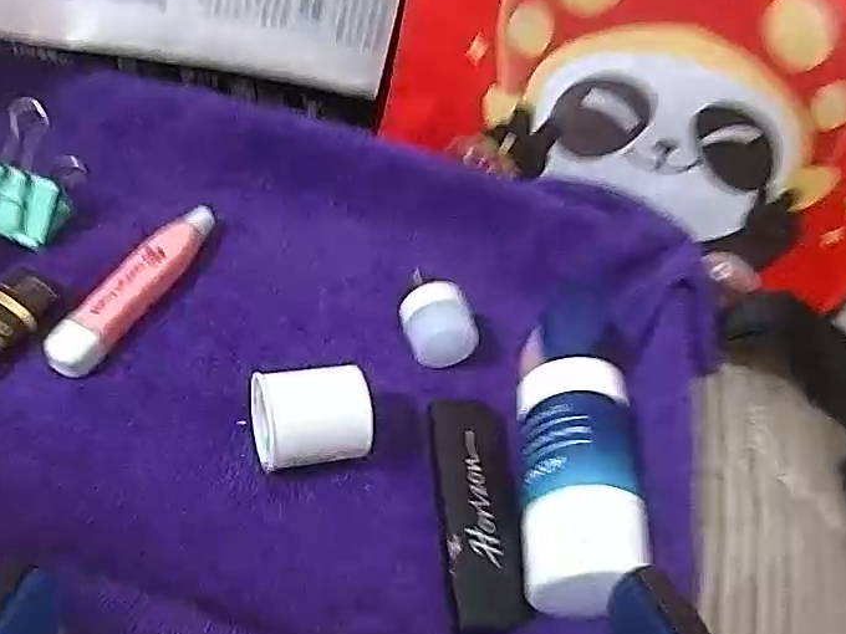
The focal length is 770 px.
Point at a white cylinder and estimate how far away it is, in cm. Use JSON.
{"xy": [312, 415], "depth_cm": 22.2}
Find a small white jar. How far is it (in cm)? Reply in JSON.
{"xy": [439, 322], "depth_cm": 25.9}
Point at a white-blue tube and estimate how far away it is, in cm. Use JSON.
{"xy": [580, 484], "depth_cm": 20.7}
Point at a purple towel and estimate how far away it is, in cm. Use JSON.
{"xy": [194, 502], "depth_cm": 22.5}
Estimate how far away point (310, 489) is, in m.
0.234
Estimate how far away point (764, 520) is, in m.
0.252
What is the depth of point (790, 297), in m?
0.289
